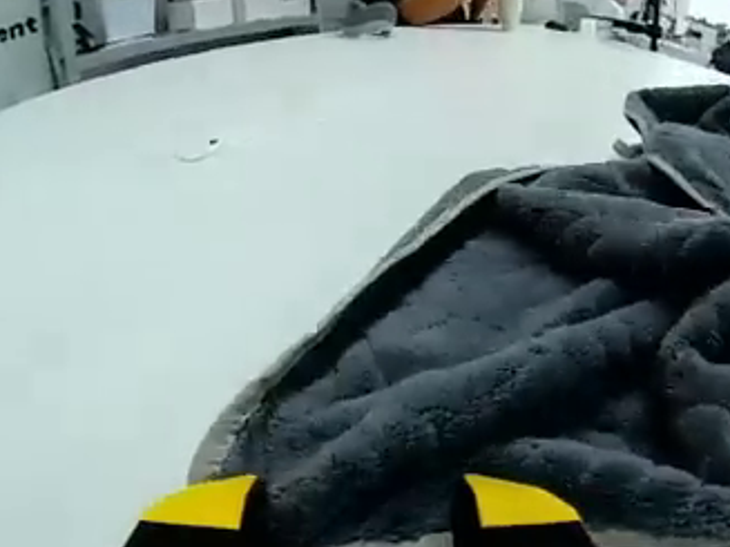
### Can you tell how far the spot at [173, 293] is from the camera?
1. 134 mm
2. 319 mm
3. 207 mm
3

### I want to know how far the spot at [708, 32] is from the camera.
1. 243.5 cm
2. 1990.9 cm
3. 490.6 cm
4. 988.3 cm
1

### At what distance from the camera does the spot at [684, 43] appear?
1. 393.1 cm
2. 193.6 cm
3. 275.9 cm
3

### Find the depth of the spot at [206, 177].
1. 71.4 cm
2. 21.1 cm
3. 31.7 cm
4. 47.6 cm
3

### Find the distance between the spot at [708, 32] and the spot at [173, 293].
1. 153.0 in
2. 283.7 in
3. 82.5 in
1

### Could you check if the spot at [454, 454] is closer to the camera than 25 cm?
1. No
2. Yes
2

